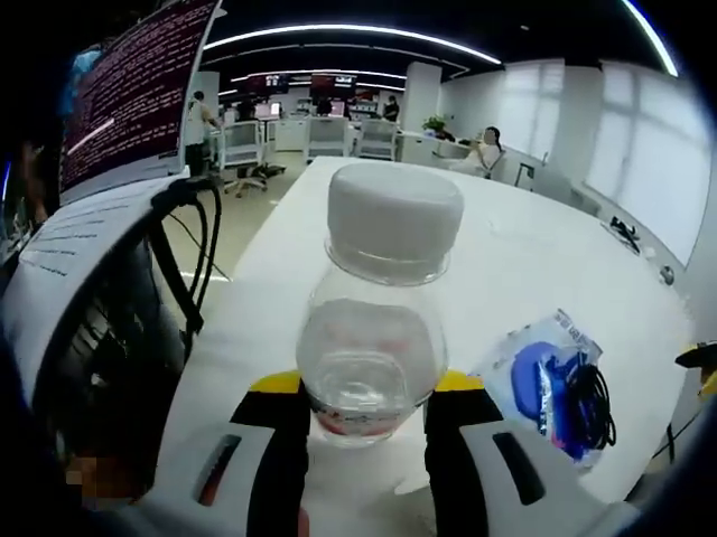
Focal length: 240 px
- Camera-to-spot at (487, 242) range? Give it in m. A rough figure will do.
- 0.4 m
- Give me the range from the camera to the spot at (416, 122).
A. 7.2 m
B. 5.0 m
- B.
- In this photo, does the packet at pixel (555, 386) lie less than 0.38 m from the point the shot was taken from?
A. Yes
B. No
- A.
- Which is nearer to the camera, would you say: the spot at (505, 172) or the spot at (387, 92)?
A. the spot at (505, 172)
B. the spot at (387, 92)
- A.
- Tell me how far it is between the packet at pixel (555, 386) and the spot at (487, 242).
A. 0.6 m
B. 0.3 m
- B.
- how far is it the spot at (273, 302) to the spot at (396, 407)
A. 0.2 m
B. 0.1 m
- A.
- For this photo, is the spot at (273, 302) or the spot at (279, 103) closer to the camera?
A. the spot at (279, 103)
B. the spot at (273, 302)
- B.
